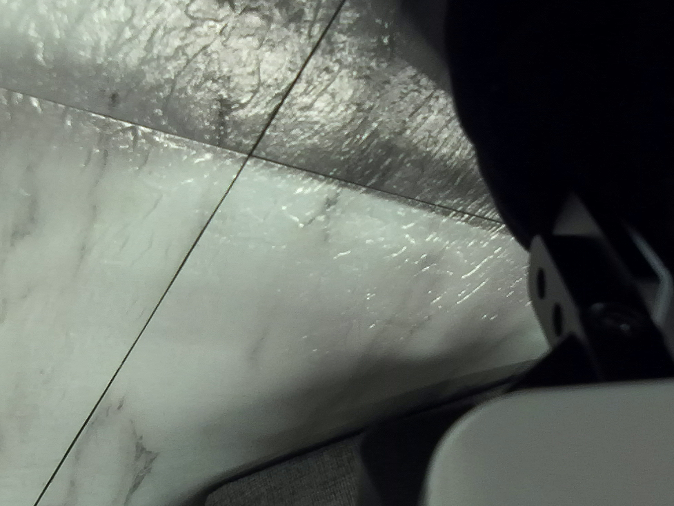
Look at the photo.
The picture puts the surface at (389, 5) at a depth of 8 inches.
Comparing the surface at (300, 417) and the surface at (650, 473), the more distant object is the surface at (300, 417).
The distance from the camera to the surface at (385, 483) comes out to 4 inches.
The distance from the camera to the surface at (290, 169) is 10 inches.
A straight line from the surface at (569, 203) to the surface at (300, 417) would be 10 inches long.
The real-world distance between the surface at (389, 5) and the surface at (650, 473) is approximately 7 inches.
